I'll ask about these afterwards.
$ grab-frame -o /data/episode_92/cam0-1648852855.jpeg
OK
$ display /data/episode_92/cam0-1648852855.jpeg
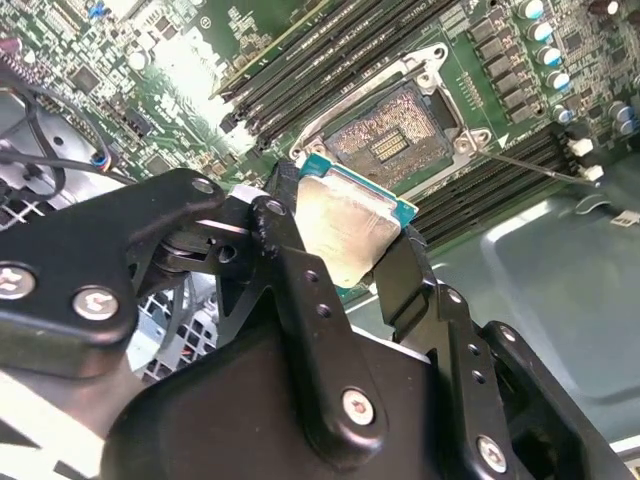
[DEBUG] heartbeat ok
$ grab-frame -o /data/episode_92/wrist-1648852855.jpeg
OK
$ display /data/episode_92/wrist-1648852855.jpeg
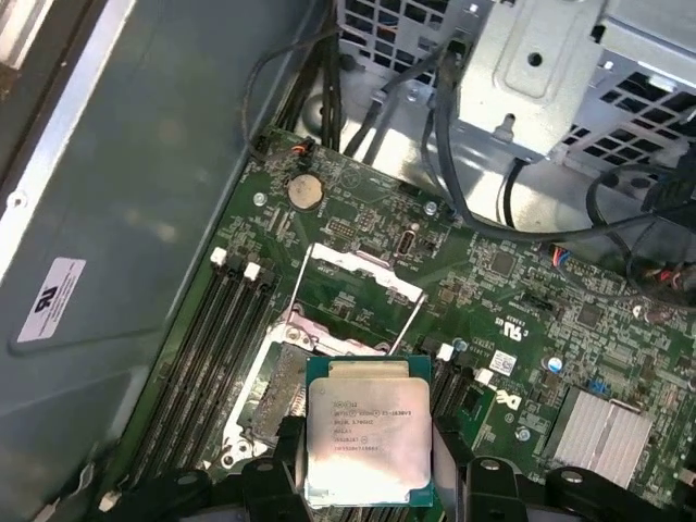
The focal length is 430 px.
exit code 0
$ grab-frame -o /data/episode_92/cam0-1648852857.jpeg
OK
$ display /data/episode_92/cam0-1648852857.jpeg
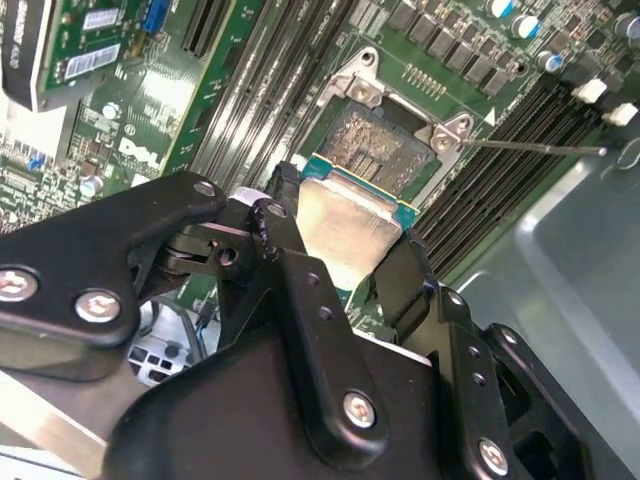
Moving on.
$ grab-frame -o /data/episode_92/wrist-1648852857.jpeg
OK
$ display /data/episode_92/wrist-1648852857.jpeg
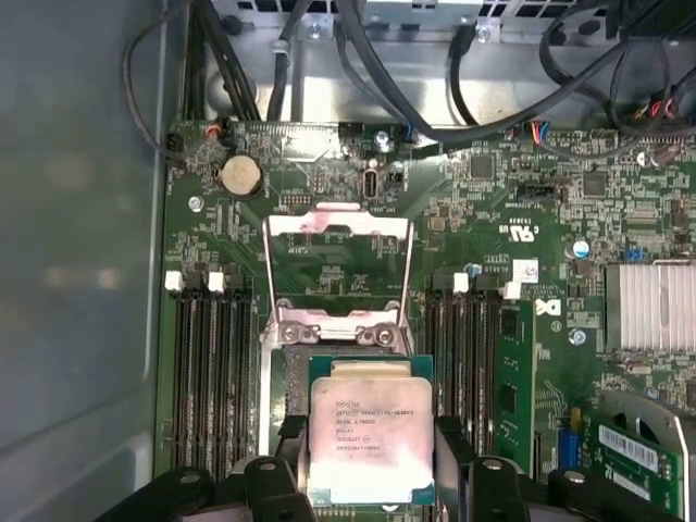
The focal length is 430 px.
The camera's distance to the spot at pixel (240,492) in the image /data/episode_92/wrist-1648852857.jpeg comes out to 10.4 centimeters.
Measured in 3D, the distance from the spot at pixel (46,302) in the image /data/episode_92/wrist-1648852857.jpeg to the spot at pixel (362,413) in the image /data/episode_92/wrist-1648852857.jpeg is 11.2 centimeters.
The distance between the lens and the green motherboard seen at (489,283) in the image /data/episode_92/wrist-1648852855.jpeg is 25.2 centimeters.
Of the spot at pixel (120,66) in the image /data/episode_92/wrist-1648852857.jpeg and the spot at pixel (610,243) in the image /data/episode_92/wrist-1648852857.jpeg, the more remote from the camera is the spot at pixel (610,243) in the image /data/episode_92/wrist-1648852857.jpeg.
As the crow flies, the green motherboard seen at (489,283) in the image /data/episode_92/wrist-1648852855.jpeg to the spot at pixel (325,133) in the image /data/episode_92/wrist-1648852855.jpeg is 13.4 centimeters.
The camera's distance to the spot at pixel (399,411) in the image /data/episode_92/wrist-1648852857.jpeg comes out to 15.3 centimeters.
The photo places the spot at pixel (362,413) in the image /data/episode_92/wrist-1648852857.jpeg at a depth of 15.3 centimeters.
